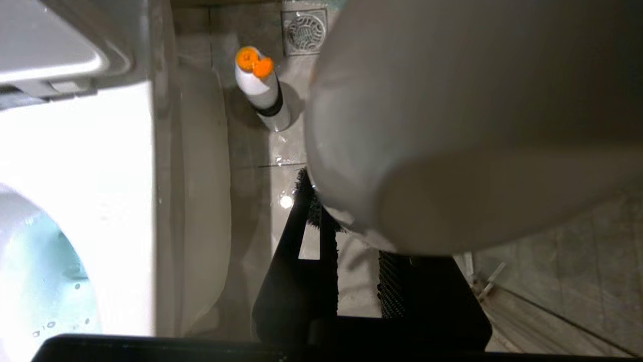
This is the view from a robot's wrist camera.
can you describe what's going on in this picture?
a black gripper reaches down over a tiled bathroom floor beside a white toilet, with a big pale rounded object blocking much of the view.
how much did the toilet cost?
can't tell from the photo
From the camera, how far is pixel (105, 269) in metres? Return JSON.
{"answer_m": 0.270}
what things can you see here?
a white toilet, a large pale rounded object up close, a white bottle-like item with an orange top, a floor drain, floor tiles and a black gripper.
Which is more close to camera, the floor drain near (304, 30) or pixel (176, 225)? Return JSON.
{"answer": "pixel (176, 225)"}
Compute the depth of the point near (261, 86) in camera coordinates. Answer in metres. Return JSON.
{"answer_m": 0.465}
